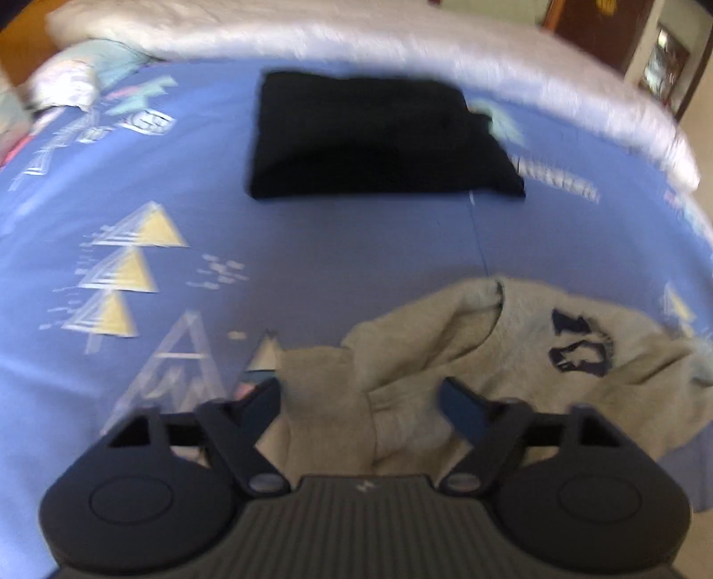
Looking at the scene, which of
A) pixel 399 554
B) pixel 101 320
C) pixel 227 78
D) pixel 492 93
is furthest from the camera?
pixel 492 93

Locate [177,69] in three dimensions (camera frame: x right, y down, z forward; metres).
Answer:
(-0.352, -0.447, 0.419)

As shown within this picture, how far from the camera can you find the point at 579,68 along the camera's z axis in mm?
555

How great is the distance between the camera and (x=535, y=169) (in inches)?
13.35

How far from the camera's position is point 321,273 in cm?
21.1

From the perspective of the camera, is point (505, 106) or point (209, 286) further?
point (505, 106)

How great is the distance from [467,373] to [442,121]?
245 millimetres

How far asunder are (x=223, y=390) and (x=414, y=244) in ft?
0.511

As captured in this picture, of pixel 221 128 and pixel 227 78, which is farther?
pixel 227 78

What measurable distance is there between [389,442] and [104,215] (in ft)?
0.995

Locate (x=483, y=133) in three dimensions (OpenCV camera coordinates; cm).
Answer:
(12.4, -18.9, 30.5)

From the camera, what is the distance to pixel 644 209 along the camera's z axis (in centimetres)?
37.2

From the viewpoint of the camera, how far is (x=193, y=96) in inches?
13.69

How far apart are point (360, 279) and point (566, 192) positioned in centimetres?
29.6

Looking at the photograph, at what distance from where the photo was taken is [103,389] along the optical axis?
15.4 centimetres

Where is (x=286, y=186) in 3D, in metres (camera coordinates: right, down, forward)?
(-0.065, -0.101, 0.251)

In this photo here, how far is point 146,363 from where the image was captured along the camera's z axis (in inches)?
6.68

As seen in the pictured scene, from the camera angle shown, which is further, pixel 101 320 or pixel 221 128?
pixel 221 128

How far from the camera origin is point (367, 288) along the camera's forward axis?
202 millimetres

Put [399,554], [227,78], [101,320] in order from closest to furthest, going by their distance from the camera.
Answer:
[399,554] → [101,320] → [227,78]

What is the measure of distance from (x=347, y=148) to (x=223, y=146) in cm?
13.6

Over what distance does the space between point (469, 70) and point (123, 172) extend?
1.939ft

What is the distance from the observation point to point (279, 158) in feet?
0.819
